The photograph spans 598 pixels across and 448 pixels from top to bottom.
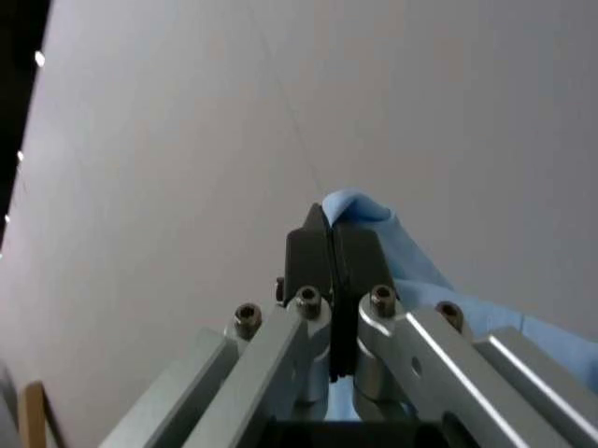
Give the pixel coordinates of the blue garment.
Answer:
[369, 207]

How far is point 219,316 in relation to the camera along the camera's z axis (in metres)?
0.854

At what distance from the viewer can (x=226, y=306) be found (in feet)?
2.706
